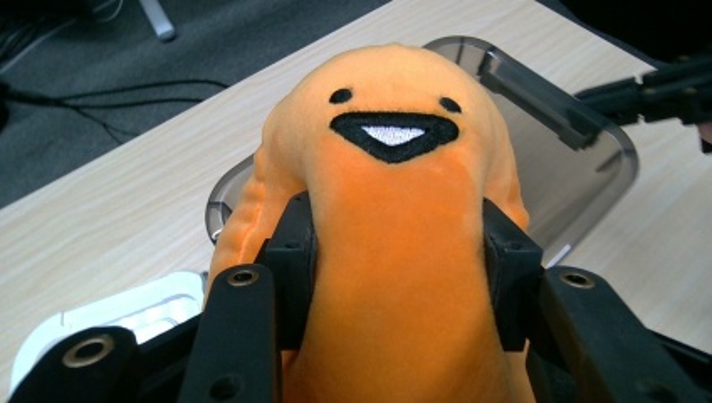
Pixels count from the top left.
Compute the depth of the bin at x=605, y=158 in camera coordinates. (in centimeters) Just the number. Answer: 23.2
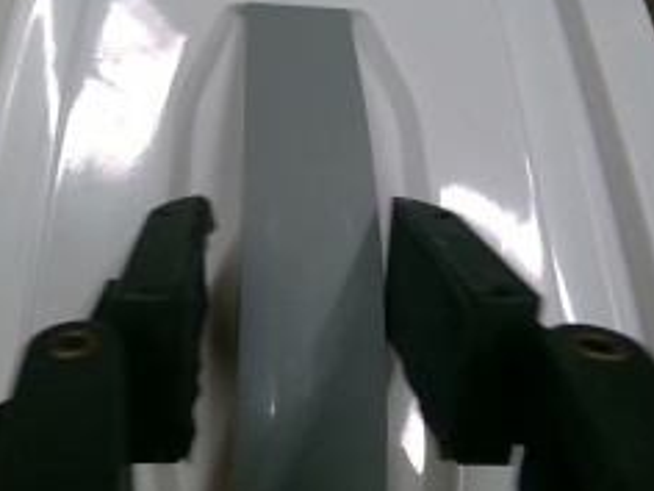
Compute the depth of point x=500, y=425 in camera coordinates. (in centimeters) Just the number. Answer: 7.4
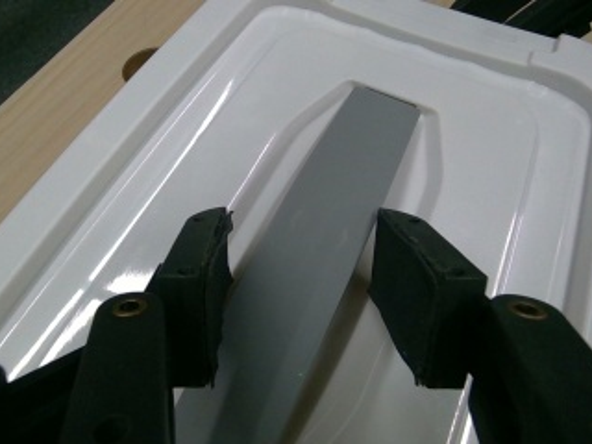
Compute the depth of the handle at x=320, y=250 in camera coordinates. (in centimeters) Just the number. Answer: 11.0
